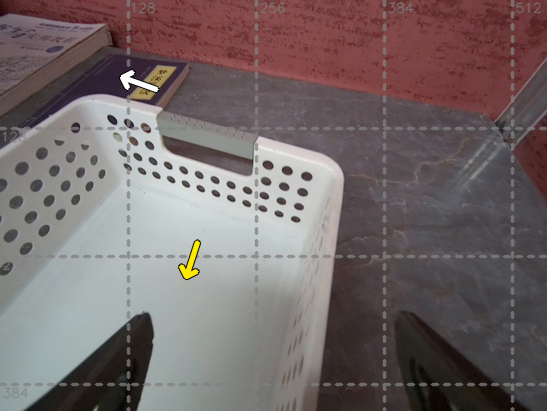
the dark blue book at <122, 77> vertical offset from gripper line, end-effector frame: 5.0 centimeters up
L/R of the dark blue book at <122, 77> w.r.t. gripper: Left
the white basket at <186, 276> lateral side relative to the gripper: Left
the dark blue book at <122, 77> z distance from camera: 36.4 centimeters
